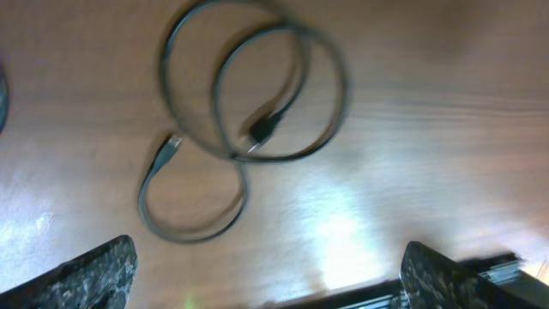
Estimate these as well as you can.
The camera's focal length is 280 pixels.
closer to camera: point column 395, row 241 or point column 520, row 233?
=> point column 395, row 241
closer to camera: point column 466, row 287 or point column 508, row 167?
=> point column 466, row 287
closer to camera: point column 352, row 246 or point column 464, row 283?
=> point column 464, row 283
